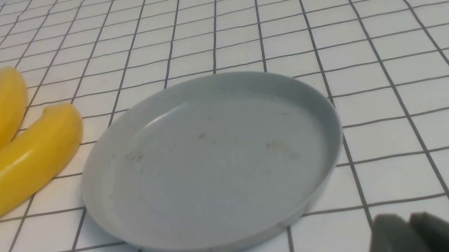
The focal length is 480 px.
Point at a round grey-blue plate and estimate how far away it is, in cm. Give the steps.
Pixel: (212, 161)
Edge pixels: (81, 184), (341, 146)
Size in the image = sqrt((341 - 81)**2 + (184 - 146)**2) = 263 px
True size ~ 18.5 cm
Distance = focal length * true size / size in the image = 480 * 18.5 / 263 = 33.8 cm
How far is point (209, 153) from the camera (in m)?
0.369
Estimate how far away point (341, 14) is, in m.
0.488
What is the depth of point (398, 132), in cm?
34.2
